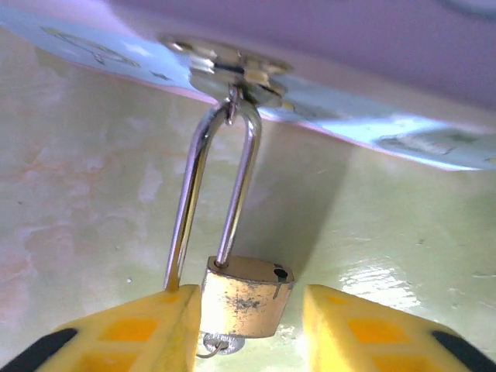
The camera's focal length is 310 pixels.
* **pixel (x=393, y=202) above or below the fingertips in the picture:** above
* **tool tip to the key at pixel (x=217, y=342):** 0.040 meters
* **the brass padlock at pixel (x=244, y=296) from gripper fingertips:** 0.007 meters
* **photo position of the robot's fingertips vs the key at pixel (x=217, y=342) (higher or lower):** higher
